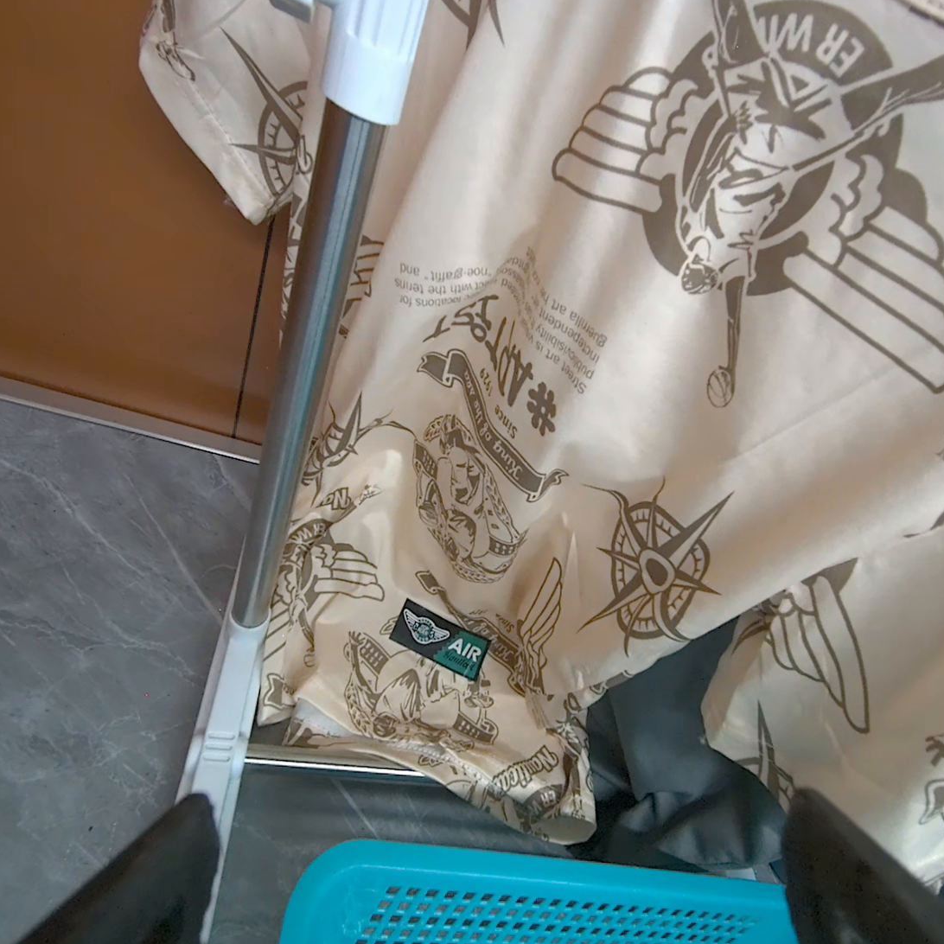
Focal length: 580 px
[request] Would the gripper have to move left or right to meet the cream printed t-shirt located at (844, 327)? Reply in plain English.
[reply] It's right for the cream printed t-shirt.
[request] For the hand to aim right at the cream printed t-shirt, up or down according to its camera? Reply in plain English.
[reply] Direction: up.
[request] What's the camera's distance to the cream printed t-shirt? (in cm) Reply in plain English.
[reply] That's 20.7 centimetres.
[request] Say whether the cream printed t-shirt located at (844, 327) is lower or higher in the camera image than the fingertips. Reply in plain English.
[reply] The cream printed t-shirt located at (844, 327) is higher in the camera image.
